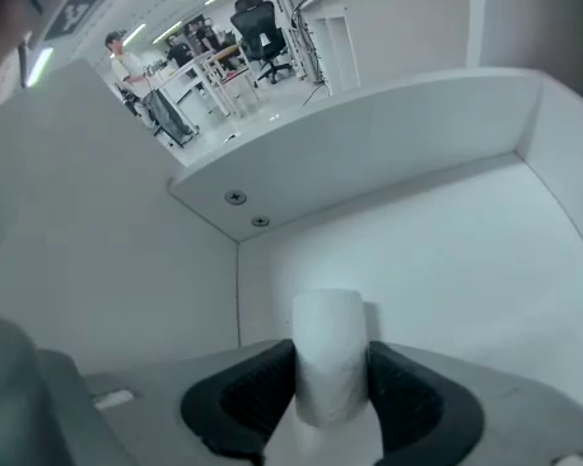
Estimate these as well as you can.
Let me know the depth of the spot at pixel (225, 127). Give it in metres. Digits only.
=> 1.97
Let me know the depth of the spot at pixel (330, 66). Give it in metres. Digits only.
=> 0.96
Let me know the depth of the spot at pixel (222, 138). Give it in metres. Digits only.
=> 1.87
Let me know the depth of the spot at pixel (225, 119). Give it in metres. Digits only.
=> 2.14
